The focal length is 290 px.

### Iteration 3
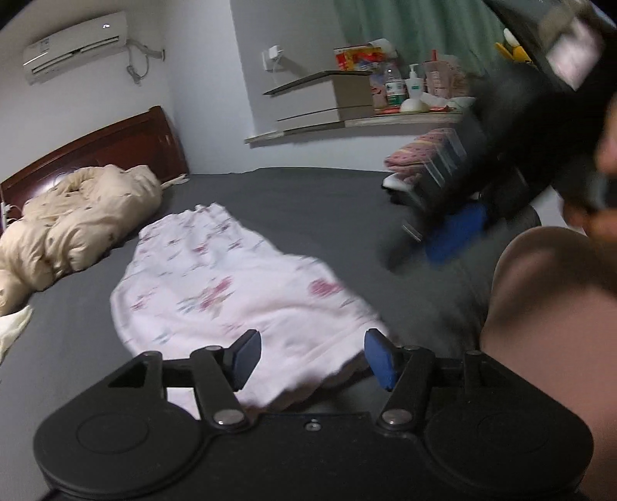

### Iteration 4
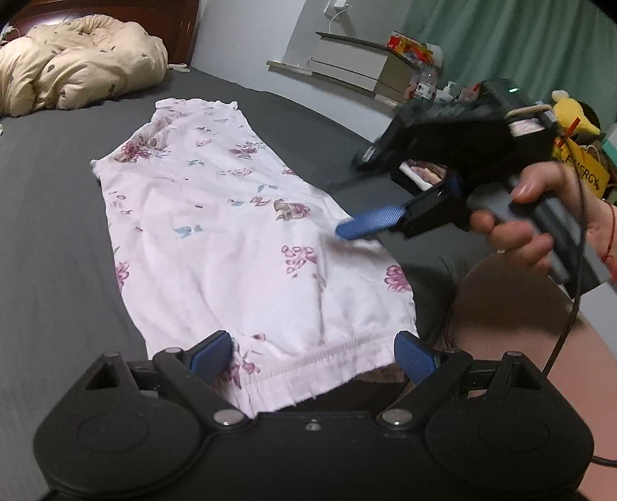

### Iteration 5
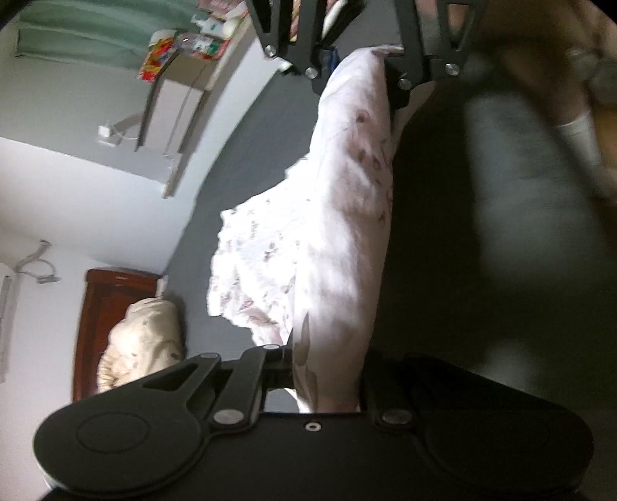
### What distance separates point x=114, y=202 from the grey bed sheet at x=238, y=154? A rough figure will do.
It comes to 0.83 meters.

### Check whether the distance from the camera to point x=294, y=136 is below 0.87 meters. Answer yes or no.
Yes.

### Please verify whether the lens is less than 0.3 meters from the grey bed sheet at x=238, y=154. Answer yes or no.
No.

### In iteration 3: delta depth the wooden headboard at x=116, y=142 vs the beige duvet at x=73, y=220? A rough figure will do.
Depth difference is 0.88 meters.

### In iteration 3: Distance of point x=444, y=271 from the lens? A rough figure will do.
Roughly 0.30 meters from the viewpoint.

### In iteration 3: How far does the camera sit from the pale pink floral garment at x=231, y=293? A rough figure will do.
0.25 meters or so.

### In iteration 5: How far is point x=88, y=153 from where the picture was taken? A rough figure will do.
I'd say 0.80 meters.

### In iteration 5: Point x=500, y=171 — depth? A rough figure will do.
About 0.13 meters.

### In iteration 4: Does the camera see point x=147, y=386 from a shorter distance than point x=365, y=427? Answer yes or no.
No.

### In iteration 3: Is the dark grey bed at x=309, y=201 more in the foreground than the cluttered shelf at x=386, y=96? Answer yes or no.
Yes.

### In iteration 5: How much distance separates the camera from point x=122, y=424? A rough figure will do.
It's roughly 0.05 meters from the lens.

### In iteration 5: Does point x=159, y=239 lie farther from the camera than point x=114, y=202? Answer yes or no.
Yes.

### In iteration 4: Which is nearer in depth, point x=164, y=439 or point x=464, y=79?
Point x=164, y=439 is in front.

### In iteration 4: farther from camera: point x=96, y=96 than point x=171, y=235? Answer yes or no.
Yes.

